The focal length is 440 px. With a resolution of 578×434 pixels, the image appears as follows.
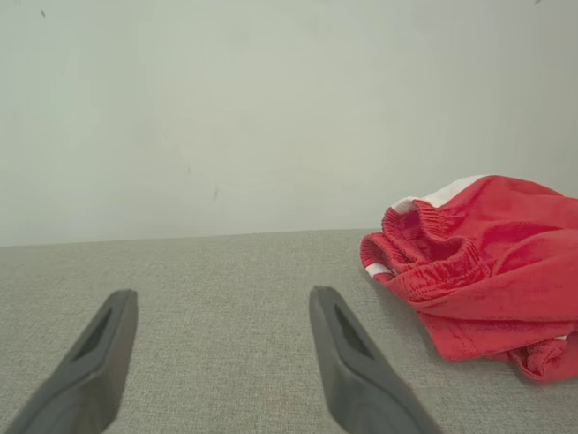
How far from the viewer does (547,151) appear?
1.996ft

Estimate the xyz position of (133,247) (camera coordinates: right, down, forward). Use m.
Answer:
(-0.160, 0.030, 0.431)

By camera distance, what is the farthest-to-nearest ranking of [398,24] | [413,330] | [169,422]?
[398,24]
[413,330]
[169,422]

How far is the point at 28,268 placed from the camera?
1.258 ft

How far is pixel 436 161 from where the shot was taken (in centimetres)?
61.3

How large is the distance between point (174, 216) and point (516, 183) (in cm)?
44.4

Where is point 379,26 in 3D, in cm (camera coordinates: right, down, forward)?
(10.4, -22.0, 56.5)

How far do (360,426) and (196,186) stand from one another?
573 millimetres

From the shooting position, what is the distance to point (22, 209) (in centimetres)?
63.1

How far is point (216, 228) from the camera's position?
642mm

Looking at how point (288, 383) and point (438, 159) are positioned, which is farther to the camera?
point (438, 159)

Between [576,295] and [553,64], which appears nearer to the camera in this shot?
[576,295]

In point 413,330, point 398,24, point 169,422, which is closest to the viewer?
point 169,422

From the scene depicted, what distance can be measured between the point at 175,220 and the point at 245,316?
369 mm

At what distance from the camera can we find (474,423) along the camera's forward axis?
0.22m

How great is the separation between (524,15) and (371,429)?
61.0cm

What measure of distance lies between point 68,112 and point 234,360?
486 mm

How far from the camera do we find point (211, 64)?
22.66 inches

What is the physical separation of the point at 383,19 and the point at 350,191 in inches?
8.11

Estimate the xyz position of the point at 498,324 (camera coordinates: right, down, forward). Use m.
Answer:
(0.116, 0.060, 0.248)

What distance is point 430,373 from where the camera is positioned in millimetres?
250

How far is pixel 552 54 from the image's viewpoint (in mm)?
574
